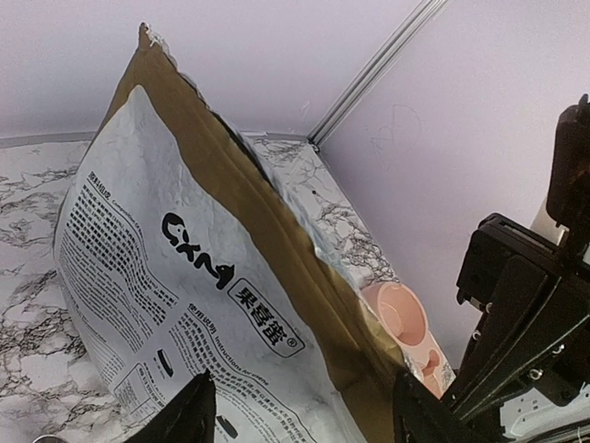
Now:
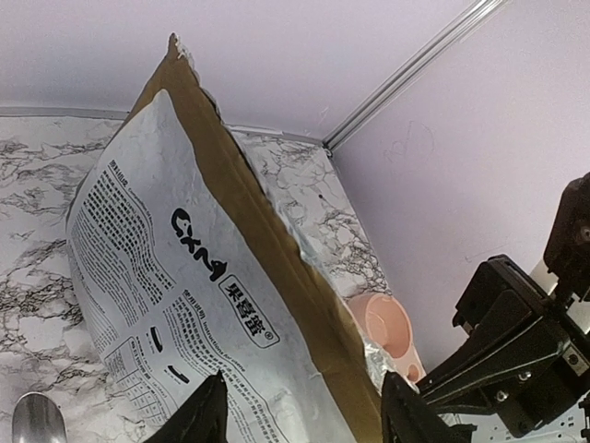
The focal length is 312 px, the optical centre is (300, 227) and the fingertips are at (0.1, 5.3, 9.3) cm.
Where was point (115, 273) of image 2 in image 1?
[111, 297]
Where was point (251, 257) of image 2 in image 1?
[260, 255]
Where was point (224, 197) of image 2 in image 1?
[219, 190]
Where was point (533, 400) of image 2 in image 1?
[572, 366]
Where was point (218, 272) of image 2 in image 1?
[226, 278]
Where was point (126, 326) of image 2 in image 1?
[131, 352]
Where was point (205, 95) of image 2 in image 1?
[184, 80]
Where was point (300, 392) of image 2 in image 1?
[332, 399]
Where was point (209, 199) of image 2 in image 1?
[203, 196]
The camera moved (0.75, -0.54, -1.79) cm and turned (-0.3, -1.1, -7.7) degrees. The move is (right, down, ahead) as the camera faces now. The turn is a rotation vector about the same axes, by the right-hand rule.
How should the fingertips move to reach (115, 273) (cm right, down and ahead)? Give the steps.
In image 1: (111, 297)
Lens distortion: too large to triangulate
Depth ≈ 19.8 cm
Right of the camera ≈ -13.5 cm
Down from the camera ≈ 3.4 cm
From the fingertips = (right, down, depth) - fingertips = (-13.5, 3.4, 19.8) - (0.1, 5.3, 9.3) = (-13.6, -1.9, 10.5) cm
Between the fingers? no
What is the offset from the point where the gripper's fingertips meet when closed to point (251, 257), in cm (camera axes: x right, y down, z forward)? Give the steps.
In image 1: (260, 255)
Lens distortion: small
Without the rotation = (260, 255) rotated by (0.3, 1.1, 7.7) degrees = (263, 248)
Parallax in x = 263 - 251 = 12 px
Pixels from centre = 263 - 300 = -37 px
Depth = (focal length · move right - pixels from centre · move ahead) / parallax = (312 · 0.75 - (-37) · (-1.79)) / 12 = (234 - 66.23) / 12 = 167.77 / 12 = 14.0 cm
Right of the camera = (x - centre x) · depth / focal length = (251 - 300) · 14.0 / 312 = -2.2 cm
Down from the camera = (y - centre y) · depth / focal length = (257 - 227) · 14.0 / 312 = 1.3 cm
From the fingertips = (right, down, depth) - fingertips = (-2.2, 1.3, 14.0) - (0.1, 5.3, 9.3) = (-2.3, -4.0, 4.7) cm
Between the fingers? no
